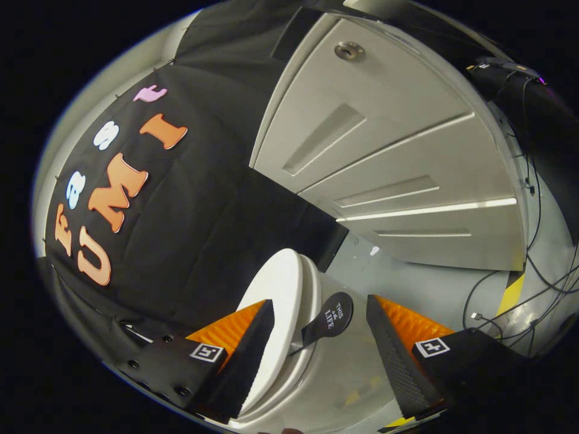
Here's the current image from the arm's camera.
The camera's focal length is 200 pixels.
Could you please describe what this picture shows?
A fisheye view shows a gripper with black and orange fingers near a round white object and a dark paddle-shaped item with white lettering, with a pale panelled door and a black backdrop bearing colourful letters behind them.
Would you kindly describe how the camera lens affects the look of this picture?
The picture has a strong wide-angle, fisheye look, with curved edges and dark corners.
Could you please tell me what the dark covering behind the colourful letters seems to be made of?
It seems to be made of black fabric.
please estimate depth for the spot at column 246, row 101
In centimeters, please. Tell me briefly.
Maybe 90.6cm.
